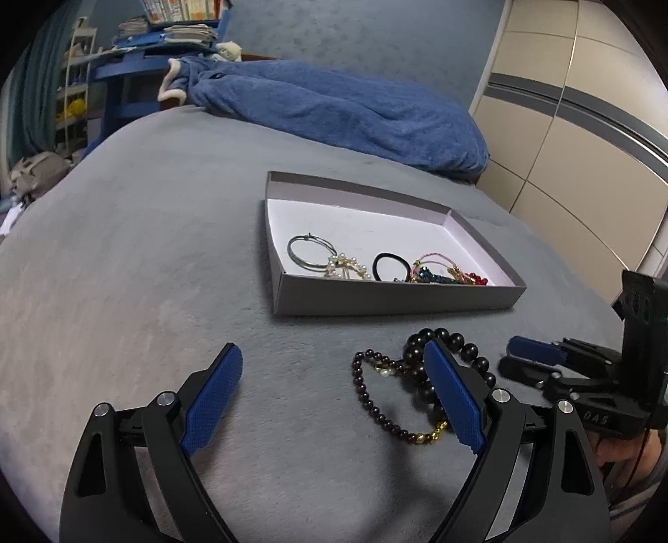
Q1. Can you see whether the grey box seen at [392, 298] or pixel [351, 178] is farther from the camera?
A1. Pixel [351, 178].

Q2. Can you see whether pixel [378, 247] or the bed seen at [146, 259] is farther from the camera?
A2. Pixel [378, 247].

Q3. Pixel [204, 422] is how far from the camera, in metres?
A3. 0.067 metres.

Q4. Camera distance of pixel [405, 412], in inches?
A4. 5.3 inches.

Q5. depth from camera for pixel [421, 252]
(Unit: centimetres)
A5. 30.0 centimetres.

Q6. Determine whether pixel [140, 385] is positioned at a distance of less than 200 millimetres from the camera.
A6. Yes.

